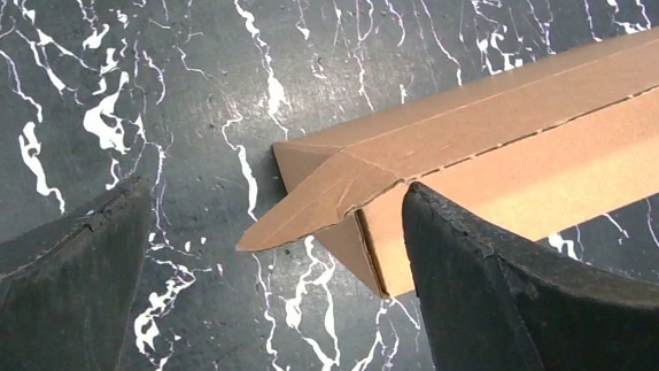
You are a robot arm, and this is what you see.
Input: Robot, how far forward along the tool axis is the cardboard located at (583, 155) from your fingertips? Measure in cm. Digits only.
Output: 3.9
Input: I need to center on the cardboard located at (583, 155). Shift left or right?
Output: right
